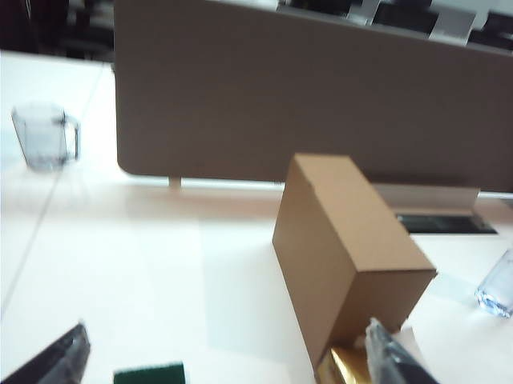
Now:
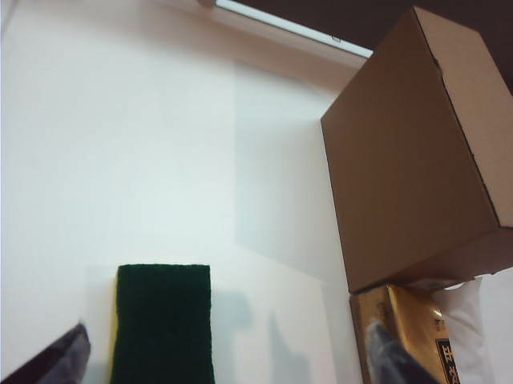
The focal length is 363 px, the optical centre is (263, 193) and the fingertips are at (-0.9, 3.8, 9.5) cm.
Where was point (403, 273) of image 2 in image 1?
[335, 334]
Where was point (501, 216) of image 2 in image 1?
[357, 266]
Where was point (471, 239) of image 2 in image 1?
[350, 287]
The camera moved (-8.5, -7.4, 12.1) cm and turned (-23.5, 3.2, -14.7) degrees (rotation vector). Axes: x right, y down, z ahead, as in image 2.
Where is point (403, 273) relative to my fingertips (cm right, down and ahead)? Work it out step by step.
In image 1: (335, 334)
Lens distortion: small
Corrected for the turn = (335, 334) rotated by (23.5, -3.2, 14.7) degrees = (293, 189)
Shift in x = 293 − 403 = -110 px
Pixels from centre = 293 − 263 = 30 px
Depth = (focal length × move right − pixels from centre × move ahead) / shift = (363 × (-8.5) − 30 × 12.1) / (-110) = (-3085.5 − 363) / (-110) = -3448.5 / (-110) = 31.4 cm
Right of the camera = (x − centre x) × depth / focal length = (403 − 263) × 31.4 / 363 = 12.1 cm
Down from the camera = (y − centre y) × depth / focal length = (273 − 193) × 31.4 / 363 = 6.9 cm
From the fingertips = (right, down, depth) − fingertips = (12.1, 6.9, 31.4) − (-0.9, 3.8, 9.5) = (13.0, 3.1, 21.9) cm
Between the fingers? no
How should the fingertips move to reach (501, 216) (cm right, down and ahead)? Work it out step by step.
In image 1: (357, 266)
Lens distortion: small
Corrected for the turn = (357, 266) rotated by (23.5, -3.2, 14.7) degrees = (333, 135)
Shift in x = 333 − 501 = -168 px
Pixels from centre = 333 − 263 = 70 px
Depth = (focal length × move right − pixels from centre × move ahead) / shift = (363 × (-8.5) − 70 × 12.1) / (-168) = (-3085.5 − 847) / (-168) = -3932.5 / (-168) = 23.4 cm
Right of the camera = (x − centre x) × depth / focal length = (501 − 263) × 23.4 / 363 = 15.3 cm
Down from the camera = (y − centre y) × depth / focal length = (216 − 193) × 23.4 / 363 = 1.5 cm
From the fingertips = (right, down, depth) − fingertips = (15.3, 1.5, 23.4) − (-0.9, 3.8, 9.5) = (16.2, -2.3, 13.9) cm
Between the fingers? no
